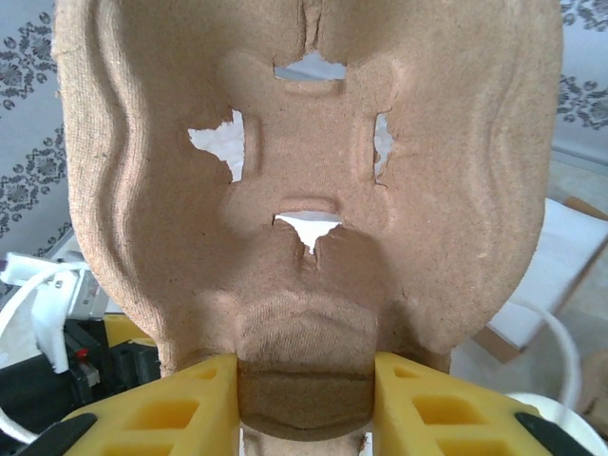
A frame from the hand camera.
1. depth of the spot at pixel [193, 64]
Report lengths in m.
~0.085 metres
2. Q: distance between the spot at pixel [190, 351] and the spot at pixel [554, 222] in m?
~0.501 metres
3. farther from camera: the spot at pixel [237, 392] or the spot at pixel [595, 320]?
The spot at pixel [595, 320]
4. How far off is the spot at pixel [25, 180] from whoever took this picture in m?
~0.584 metres
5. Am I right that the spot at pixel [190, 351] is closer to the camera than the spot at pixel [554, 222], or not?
Yep
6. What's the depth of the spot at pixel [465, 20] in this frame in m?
~0.073 metres
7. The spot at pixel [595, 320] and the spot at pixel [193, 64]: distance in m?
~0.532 metres
